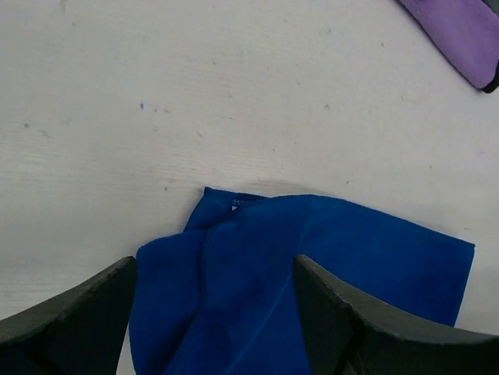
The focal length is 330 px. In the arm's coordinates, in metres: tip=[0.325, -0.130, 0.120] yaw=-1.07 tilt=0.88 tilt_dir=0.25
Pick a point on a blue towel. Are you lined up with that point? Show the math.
Blue towel: at (215, 321)
Going straight down, the gripper lands at: (181, 238)
Gap right in the picture ≈ 0.025 m
Gap up in the picture ≈ -0.062 m
Picture right, in the arm's axes = (cos(yaw), sin(yaw)) = (cos(-1.07), sin(-1.07)) = (0.480, -0.877)
Picture up, in the arm's axes = (-sin(yaw), cos(yaw)) = (0.877, 0.480)
Move = gap right × picture right + gap up × picture up = 0.025 × (0.480, -0.877) + (-0.062) × (0.877, 0.480) = (-0.042, -0.052) m
New position = tip + move = (0.325, -0.130) + (-0.042, -0.052) = (0.283, -0.182) m
Distance to move = √((-0.042)² + (-0.052)²) = 0.067 m
Lined up (within 0.02 m)? 0.067 ≥ 0.02, so no
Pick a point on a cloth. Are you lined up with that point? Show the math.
Cloth: at (462, 26)
Going straight down, the gripper lands at: (181, 238)
Gap right in the picture ≈ 0.279 m
Gap up in the picture ≈ 0.203 m
Picture right, in the arm's axes = (cos(yaw), sin(yaw)) = (cos(-1.07), sin(-1.07)) = (0.480, -0.877)
Picture up, in the arm's axes = (-sin(yaw), cos(yaw)) = (0.877, 0.480)
Move = gap right × picture right + gap up × picture up = 0.279 × (0.480, -0.877) + 0.203 × (0.877, 0.480) = (0.312, -0.147) m
New position = tip + move = (0.325, -0.130) + (0.312, -0.147) = (0.637, -0.277) m
Distance to move = √(0.312² + (-0.147)²) = 0.345 m
Lined up (within 0.02 m)? 0.345 ≥ 0.02, so no
